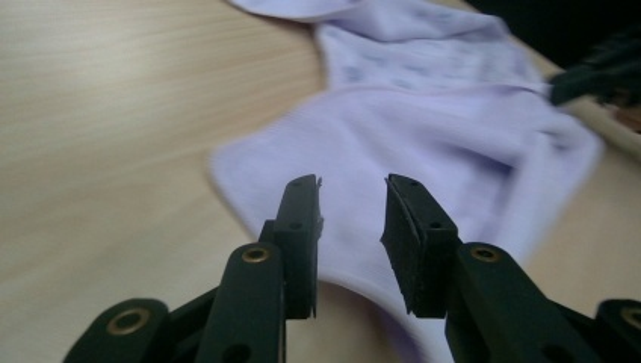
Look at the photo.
Operator: Camera distance of the surface at (440, 194)? A rough figure will do.
Robot: about 0.22 m
Operator: Need depth of the surface at (472, 21) from the camera. A rough figure will do.
Robot: about 0.40 m
Operator: What's the straight distance from the surface at (440, 194) over to the surface at (180, 76)? A rough figure will do.
Robot: about 0.19 m
Operator: What depth would a depth sensor at the camera report for the surface at (399, 265)? A rough figure will do.
Robot: about 0.09 m
Operator: How far apart are the surface at (399, 265) and the surface at (369, 27) in real space, point to point? A rough figure will do.
Robot: about 0.29 m
Operator: Of the surface at (162, 241) and the surface at (579, 301), which sits deeper in the scene?
Robot: the surface at (579, 301)
Operator: Which object lies further away from the lens, the surface at (369, 27) or the surface at (180, 76)?
Robot: the surface at (369, 27)
